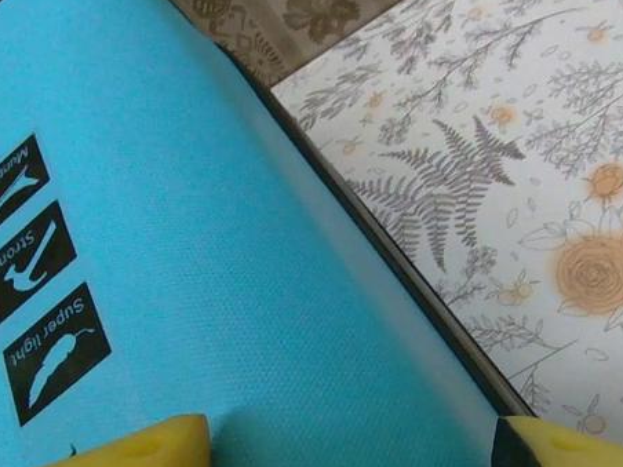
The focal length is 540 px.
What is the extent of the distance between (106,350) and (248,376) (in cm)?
3.4

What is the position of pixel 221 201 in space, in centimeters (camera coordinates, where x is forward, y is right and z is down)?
(12.1, -2.0, -0.7)

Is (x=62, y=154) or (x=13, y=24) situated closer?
(x=62, y=154)

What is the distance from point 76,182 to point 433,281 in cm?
22.6

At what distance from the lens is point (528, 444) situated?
0.076 m

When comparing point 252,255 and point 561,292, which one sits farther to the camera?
point 561,292

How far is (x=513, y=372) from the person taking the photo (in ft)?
0.899

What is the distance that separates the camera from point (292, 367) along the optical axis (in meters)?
0.098

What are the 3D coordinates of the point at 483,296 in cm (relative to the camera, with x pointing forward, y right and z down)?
(29.9, 9.8, 3.6)

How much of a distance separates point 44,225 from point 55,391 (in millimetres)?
43

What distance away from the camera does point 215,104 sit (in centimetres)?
14.3

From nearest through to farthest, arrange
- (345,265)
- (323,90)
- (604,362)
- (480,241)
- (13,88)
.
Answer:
(345,265)
(13,88)
(604,362)
(480,241)
(323,90)

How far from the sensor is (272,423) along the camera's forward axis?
93mm

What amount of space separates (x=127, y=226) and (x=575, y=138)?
28.0cm

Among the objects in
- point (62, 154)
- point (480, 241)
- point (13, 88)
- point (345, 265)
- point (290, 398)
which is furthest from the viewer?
point (480, 241)

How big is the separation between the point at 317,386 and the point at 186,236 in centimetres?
4.4

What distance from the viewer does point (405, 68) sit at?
0.398 meters

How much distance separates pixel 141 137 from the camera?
0.135 metres

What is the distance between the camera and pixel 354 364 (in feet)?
0.330

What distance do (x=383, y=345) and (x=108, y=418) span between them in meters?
0.056

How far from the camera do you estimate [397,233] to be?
1.123 ft

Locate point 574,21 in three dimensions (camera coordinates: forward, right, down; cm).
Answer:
(34.7, 17.4, -14.1)

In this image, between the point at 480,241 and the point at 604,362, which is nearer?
the point at 604,362
